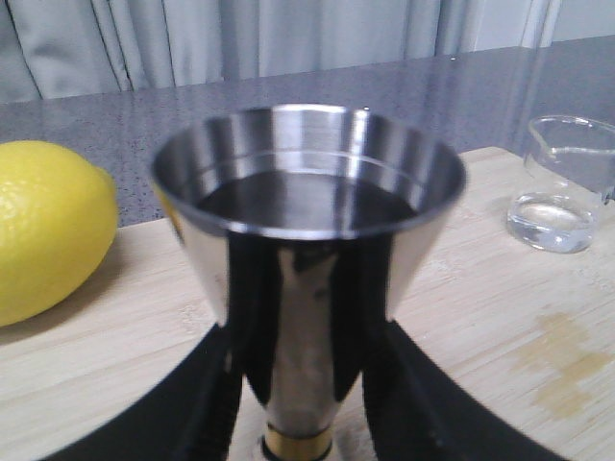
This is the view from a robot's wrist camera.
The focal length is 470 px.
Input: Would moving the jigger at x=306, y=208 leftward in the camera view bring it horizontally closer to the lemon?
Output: yes
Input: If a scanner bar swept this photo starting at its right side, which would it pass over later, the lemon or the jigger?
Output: the lemon
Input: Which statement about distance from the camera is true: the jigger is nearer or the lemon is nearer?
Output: the jigger is nearer
